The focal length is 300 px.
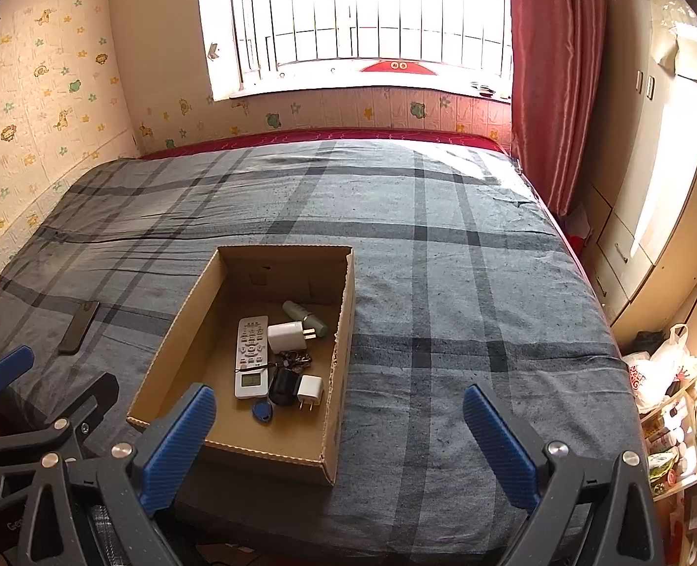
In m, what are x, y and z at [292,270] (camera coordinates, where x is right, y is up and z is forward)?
(-0.086, 0.019, 0.460)

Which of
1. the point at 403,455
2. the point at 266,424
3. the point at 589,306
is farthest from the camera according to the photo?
the point at 589,306

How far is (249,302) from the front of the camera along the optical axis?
0.504 metres

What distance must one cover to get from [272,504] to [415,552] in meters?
0.172

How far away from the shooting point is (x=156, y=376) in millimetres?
288

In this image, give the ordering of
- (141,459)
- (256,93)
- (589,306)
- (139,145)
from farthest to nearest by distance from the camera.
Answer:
(139,145)
(256,93)
(589,306)
(141,459)

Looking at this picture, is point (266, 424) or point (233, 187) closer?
point (266, 424)

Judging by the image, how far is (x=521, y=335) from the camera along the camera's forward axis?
41.8cm

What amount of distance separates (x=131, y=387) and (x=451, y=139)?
4.561ft

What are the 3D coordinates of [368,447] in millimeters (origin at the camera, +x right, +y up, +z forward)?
(25, -195, 321)

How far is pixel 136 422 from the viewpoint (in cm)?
23.1

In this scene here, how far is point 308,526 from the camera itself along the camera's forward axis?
251 mm

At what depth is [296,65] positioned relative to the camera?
1592mm

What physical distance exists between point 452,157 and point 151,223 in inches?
38.18

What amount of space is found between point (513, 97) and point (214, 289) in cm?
129.3

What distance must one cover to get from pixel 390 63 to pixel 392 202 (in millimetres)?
1472

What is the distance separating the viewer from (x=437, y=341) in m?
0.429

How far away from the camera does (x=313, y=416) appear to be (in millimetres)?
354

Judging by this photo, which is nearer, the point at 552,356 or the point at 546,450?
the point at 546,450

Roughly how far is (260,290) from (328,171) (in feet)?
1.681

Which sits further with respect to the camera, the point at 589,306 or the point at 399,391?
the point at 589,306

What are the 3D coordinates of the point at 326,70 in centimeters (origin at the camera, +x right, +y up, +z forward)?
(-13.2, 138.5, 160.4)

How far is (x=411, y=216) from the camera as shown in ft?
2.219
